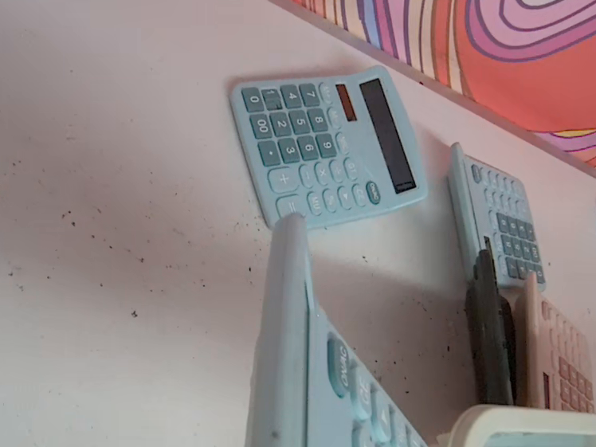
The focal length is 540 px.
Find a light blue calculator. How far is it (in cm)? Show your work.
Position in the image: (328, 140)
Edges: (312, 78), (348, 221)
Apparent size = sqrt((348 - 312)^2 + (221 - 78)^2) = 147 px
Actual size: about 11.6 cm
Depth = focal length * actual size / apparent size = 540 * 11.6 / 147 = 42.6 cm
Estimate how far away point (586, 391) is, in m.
0.52
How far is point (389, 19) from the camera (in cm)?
53.9
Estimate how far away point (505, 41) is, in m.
0.56
